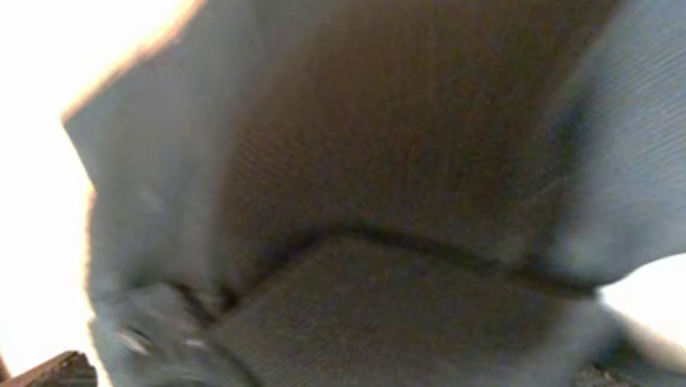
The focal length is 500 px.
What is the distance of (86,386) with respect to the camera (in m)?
0.092

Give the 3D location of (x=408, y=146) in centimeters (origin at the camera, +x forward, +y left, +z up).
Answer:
(14.5, -1.9, 1.3)

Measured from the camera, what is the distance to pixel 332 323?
16.6 cm

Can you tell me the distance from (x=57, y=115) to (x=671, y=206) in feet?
0.653

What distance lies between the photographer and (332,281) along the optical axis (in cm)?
16.3

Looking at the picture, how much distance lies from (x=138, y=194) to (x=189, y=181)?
23mm

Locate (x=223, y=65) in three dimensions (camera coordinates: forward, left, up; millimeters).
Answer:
(159, 38, 41)

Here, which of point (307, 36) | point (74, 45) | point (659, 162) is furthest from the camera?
point (74, 45)

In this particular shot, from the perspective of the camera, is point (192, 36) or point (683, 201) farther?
point (192, 36)

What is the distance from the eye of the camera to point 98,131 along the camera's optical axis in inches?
7.07

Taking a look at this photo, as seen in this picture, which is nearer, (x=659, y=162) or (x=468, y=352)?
(x=659, y=162)

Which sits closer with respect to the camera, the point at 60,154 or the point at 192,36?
the point at 192,36

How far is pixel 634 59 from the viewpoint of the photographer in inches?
4.60

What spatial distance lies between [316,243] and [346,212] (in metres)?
0.015

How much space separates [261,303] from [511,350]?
84 millimetres

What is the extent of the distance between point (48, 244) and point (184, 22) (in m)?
0.113

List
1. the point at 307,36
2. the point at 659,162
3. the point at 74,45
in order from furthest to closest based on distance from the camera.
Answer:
1. the point at 74,45
2. the point at 307,36
3. the point at 659,162

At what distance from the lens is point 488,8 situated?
0.419ft

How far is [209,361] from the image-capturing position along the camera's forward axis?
18.7 centimetres

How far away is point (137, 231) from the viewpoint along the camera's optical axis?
7.42 inches

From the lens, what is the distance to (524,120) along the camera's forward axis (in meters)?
0.132

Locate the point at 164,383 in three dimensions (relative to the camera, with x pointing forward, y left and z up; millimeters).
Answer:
(200, 73, -78)

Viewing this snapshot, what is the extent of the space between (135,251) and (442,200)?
120mm
